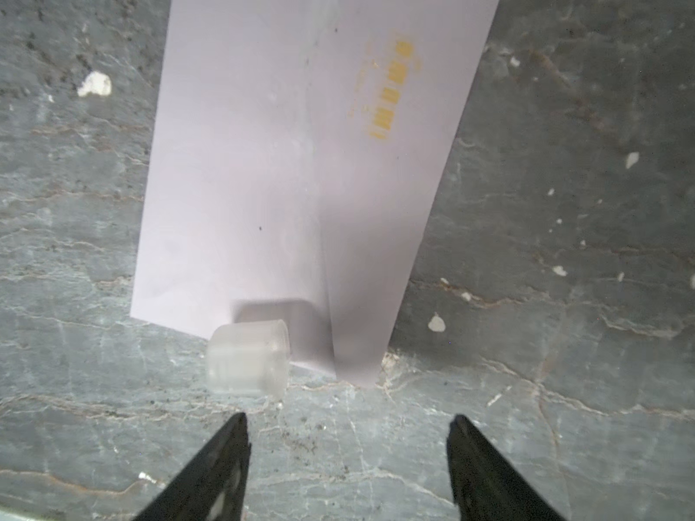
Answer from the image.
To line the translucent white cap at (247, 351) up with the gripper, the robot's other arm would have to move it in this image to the right.
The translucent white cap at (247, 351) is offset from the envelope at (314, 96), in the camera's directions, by 3.0cm left, 9.3cm down and 1.7cm forward.
